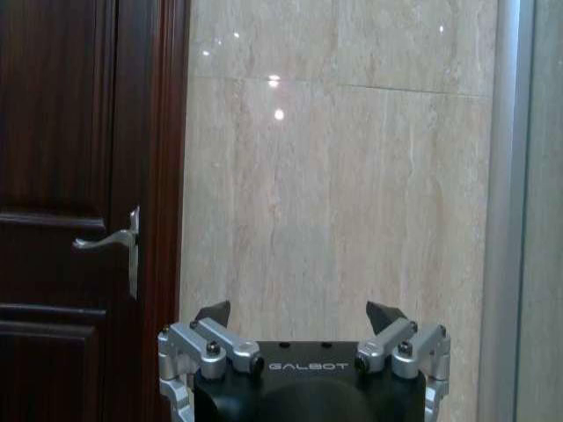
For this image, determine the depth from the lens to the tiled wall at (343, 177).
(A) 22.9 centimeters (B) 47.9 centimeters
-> B
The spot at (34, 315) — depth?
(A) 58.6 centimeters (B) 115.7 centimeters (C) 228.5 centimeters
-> A
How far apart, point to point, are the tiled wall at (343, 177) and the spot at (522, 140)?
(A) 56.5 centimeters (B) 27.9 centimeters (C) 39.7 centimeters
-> B
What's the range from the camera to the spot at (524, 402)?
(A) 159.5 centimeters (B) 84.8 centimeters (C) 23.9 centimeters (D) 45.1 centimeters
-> D
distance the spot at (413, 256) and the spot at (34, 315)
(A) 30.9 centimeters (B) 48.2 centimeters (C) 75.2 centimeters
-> C
